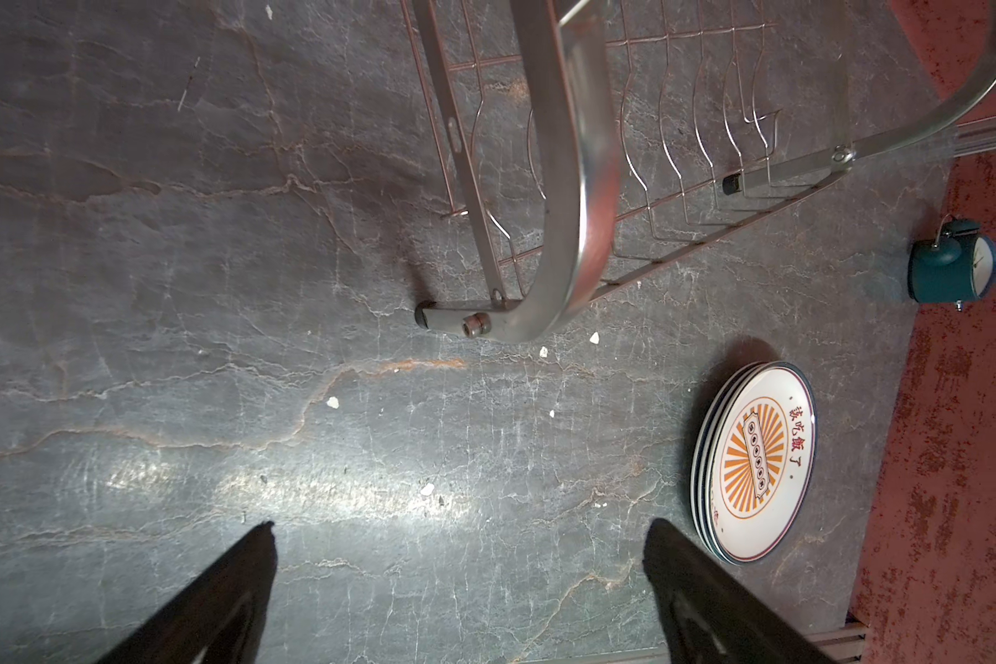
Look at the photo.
Input: In a left-right mirrored copy of this photo, which side shows the plate near <761, 452>, left or right?
A. left
B. right
Output: A.
Input: Within the frame, could more equal-width items be lined up side by side to the right of the dish rack near <665, 164> than to its left?
A. no
B. yes
Output: A.
